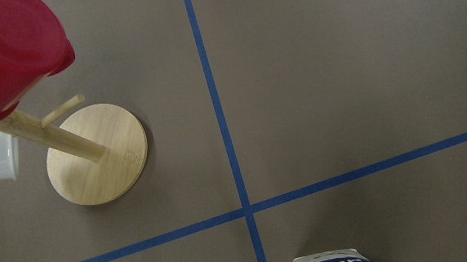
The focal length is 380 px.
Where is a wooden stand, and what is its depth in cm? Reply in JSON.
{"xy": [96, 154], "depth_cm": 45.9}
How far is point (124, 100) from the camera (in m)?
0.509
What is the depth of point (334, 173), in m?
0.459
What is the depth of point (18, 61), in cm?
22.5
